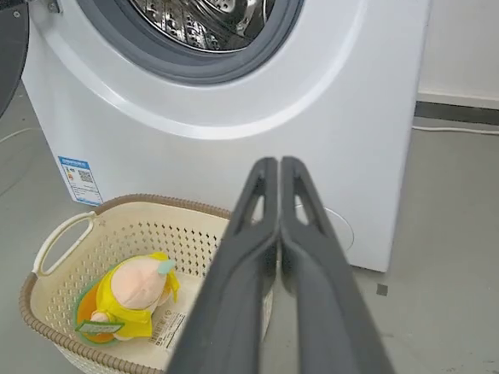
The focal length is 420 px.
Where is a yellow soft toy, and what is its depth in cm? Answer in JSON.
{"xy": [121, 300], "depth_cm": 51.9}
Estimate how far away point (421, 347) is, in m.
0.582
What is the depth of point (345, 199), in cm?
58.8
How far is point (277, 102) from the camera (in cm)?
55.6
